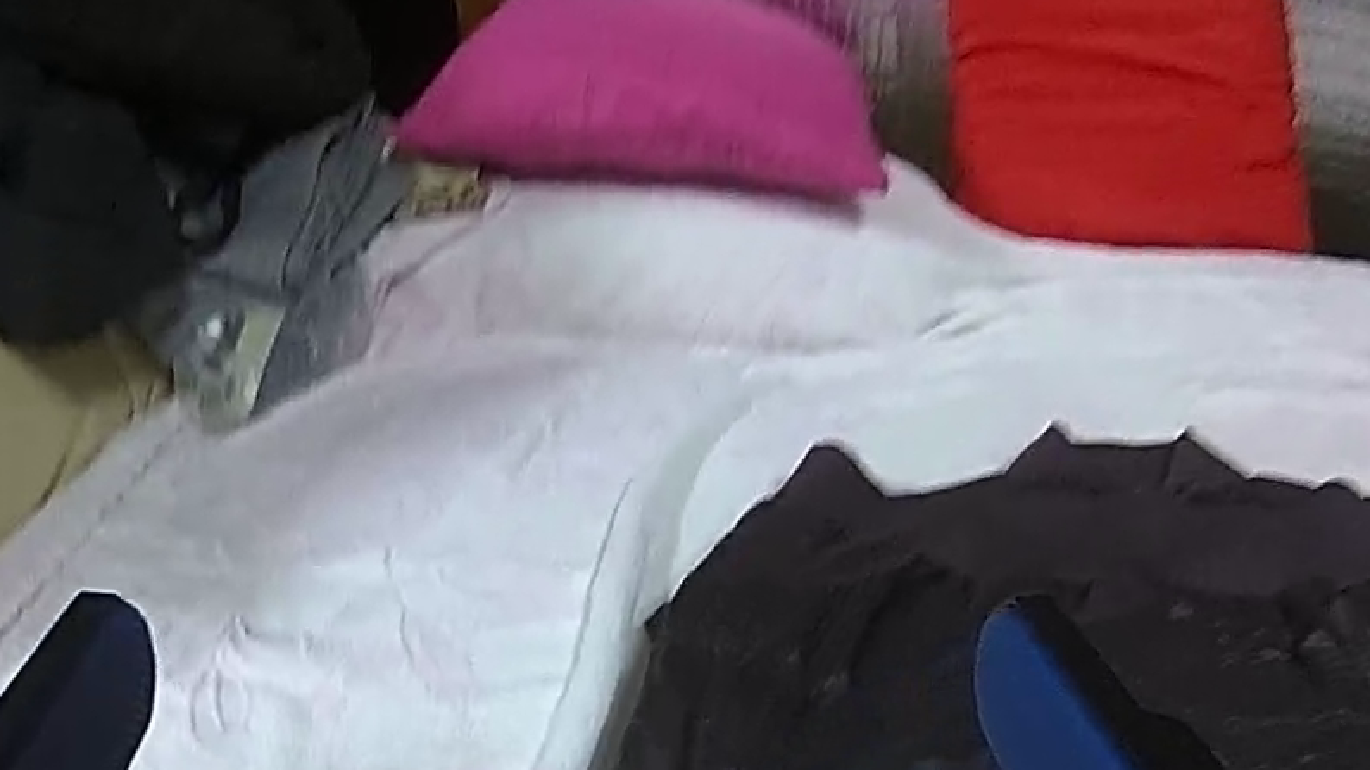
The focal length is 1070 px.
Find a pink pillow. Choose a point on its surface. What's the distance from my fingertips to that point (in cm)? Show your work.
Where the fingertips would meet: pixel (558, 583), depth ≈ 13.1 cm
Pink pillow: pixel (649, 85), depth ≈ 82.3 cm
Forward = object depth − fingertip depth = 82.3 − 13.1 = 69.2 cm
Right of the fingertips ≈ 7.1 cm
Down from the fingertips ≈ -20.8 cm
Distance = √(forward² + right² + down²) = √(69.2² + 7.1² + (-20.8)²) = 72.6 cm
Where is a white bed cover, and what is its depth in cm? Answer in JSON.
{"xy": [389, 499], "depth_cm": 64.2}
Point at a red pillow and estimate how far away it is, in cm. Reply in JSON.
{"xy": [1124, 78], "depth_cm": 95.8}
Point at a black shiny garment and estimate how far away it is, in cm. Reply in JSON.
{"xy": [1346, 682], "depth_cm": 33.4}
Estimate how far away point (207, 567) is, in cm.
59.8
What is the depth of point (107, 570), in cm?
60.4
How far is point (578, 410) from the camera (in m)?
0.713
